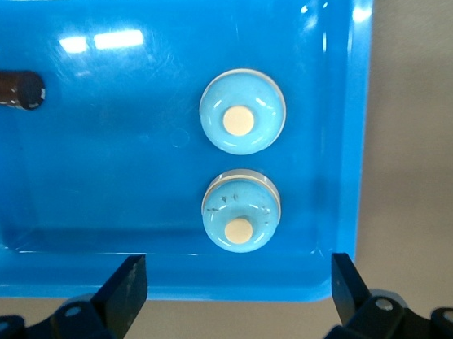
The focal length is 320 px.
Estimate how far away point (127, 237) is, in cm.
27.8
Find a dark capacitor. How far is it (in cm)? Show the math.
Pixel: (17, 89)
Opposite edges: (21, 71), (21, 108)
Size in pixels = 108 − 71 = 37 px
Actual size ≈ 2.8 cm
Depth = focal length × actual size ÷ size in pixels = 320 × 2.8 ÷ 37 = 24.2 cm
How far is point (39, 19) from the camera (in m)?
0.23
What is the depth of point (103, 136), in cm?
25.4
